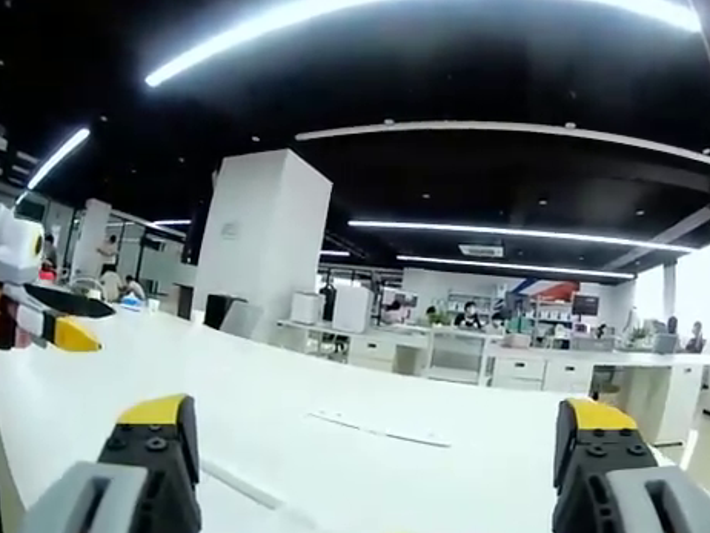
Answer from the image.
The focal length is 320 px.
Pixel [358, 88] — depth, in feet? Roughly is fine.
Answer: 8
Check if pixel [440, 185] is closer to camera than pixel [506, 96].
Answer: No
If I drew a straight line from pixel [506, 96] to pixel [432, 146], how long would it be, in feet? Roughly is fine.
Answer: 3
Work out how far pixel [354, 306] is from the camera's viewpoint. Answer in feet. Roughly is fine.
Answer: 9
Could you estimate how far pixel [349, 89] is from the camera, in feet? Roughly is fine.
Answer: 8
